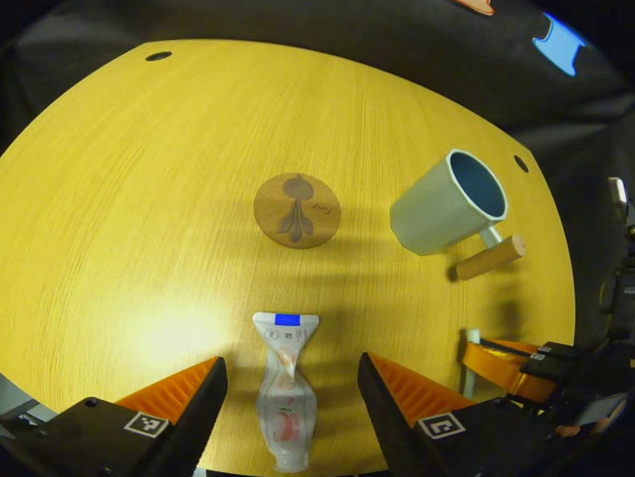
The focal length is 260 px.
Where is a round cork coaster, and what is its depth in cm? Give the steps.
Position in the image: (294, 202)
Endpoints: (253, 210), (340, 210)
Apparent size = 340 - 253 = 87 px
True size ≈ 8.2 cm
Depth = focal length * true size / apparent size = 260 * 8.2 / 87 = 24.5 cm
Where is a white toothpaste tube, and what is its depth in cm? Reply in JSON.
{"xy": [287, 402], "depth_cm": 15.5}
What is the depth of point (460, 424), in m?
0.06
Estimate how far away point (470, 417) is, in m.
0.06
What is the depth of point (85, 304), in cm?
16.5
